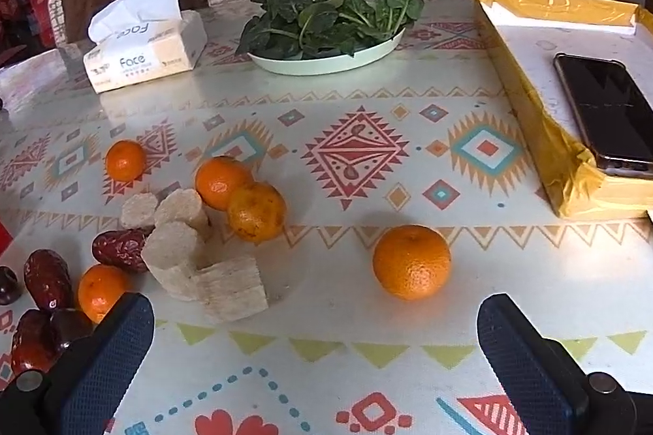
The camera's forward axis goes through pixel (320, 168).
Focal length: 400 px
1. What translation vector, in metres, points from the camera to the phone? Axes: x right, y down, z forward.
0.226, -0.049, 0.236
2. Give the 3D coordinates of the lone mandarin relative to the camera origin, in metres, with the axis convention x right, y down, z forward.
0.041, 0.035, 0.166
